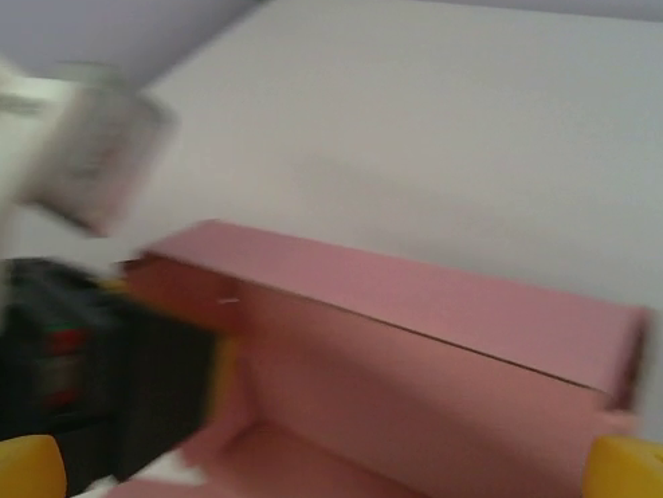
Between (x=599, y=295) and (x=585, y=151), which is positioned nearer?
(x=599, y=295)

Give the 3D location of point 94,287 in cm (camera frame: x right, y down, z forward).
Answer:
(-7.3, 1.2, 15.9)

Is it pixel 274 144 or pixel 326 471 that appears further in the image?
pixel 274 144

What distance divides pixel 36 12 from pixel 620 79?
0.577 metres

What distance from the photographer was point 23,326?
0.135 metres

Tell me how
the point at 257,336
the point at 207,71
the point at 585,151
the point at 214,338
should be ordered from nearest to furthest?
the point at 214,338
the point at 257,336
the point at 585,151
the point at 207,71

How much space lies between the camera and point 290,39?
0.640 meters

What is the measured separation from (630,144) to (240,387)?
1.039 ft

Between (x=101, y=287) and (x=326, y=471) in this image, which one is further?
(x=326, y=471)

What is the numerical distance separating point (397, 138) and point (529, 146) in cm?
10.8

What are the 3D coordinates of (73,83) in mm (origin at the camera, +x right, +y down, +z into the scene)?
(-69, -44, 139)

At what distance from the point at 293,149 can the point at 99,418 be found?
371 millimetres

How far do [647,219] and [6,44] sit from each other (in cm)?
61.6

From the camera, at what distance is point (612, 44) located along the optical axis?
1.494 feet

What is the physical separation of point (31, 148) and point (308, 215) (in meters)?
0.292

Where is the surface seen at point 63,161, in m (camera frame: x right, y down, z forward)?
(-0.071, -0.023, 0.139)

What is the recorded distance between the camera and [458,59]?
506 millimetres

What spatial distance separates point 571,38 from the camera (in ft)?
1.570

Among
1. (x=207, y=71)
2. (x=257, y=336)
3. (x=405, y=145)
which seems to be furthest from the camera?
(x=207, y=71)

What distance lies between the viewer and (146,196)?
50.2 centimetres

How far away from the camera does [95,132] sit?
0.144m

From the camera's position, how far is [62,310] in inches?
5.51

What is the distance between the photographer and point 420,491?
0.743 feet
